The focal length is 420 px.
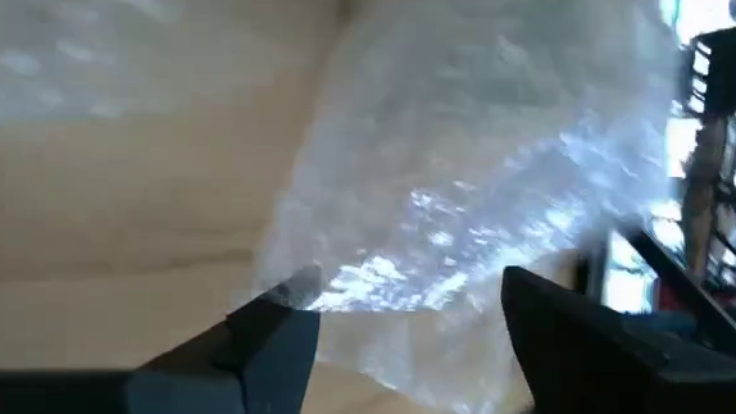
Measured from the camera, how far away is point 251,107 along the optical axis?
0.17m

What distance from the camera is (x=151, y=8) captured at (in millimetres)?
136

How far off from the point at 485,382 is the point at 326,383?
0.601 feet

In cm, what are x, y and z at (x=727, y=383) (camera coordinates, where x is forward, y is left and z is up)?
(4.5, -4.1, -2.0)

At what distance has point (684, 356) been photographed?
60mm

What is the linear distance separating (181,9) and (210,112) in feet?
0.11

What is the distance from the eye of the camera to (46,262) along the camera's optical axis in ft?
0.40

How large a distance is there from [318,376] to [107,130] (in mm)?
142

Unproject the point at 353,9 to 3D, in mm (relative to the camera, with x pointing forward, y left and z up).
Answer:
(197, 7, 93)

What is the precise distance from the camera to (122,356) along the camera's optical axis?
13.9cm

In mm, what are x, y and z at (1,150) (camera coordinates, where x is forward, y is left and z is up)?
(113, 98, 15)

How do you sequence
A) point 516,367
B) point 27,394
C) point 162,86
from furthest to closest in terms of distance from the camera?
point 516,367
point 162,86
point 27,394

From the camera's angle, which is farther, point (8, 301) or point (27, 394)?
point (8, 301)

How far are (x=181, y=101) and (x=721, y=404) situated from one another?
15.6cm

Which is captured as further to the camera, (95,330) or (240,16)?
(240,16)

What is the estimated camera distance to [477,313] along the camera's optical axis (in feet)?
1.04

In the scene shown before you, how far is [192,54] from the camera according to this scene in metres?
0.15

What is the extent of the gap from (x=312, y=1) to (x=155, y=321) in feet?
0.47

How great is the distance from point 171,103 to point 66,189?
4.2 cm

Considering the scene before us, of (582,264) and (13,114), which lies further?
(582,264)

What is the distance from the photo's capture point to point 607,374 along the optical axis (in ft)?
0.21

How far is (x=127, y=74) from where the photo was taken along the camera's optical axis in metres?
0.13

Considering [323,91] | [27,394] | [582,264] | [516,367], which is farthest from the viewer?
[582,264]
